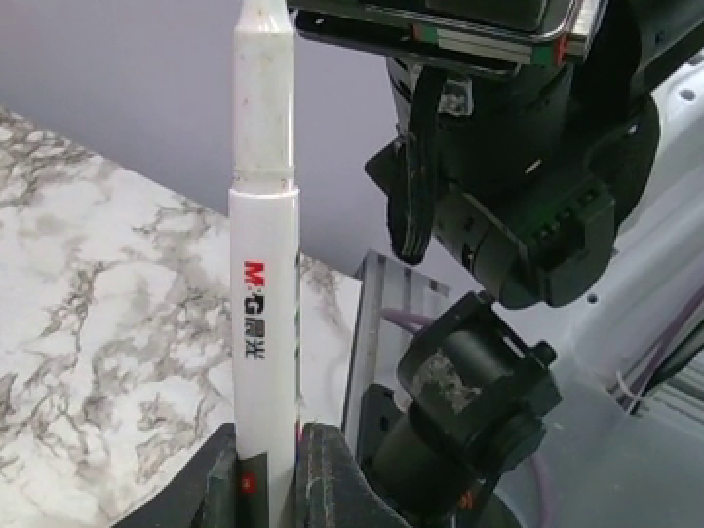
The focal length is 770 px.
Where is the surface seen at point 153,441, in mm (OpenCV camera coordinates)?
(-118, 105, 440)

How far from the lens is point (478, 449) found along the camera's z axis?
419 millimetres

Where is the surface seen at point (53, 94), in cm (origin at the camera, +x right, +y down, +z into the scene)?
(-26.9, -15.2, 69.3)

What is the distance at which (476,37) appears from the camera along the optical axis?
0.494ft

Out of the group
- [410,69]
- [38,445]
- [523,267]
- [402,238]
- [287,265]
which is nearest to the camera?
[287,265]

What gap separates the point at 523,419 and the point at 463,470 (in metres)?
0.062

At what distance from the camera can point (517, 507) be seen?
556 millimetres

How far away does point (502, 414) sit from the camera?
1.345ft

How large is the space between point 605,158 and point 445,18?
6.23 inches

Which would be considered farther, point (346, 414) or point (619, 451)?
point (619, 451)

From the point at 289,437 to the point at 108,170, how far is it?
23.48 inches

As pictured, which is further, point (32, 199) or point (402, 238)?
point (32, 199)

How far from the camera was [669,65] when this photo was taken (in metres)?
0.281

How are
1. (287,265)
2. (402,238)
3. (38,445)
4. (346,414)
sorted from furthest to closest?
(346,414), (38,445), (402,238), (287,265)

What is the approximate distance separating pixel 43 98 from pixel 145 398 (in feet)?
1.180

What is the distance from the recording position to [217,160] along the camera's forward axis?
710mm

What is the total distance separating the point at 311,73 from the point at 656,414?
1.595 ft

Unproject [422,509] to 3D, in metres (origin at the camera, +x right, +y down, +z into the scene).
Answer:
(0.044, 0.155, 0.471)

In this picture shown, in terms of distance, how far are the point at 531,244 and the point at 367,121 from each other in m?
0.433

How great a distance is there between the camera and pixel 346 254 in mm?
748

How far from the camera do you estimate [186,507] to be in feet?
0.314

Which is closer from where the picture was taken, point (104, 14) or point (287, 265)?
point (287, 265)

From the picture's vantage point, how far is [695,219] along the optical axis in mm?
416
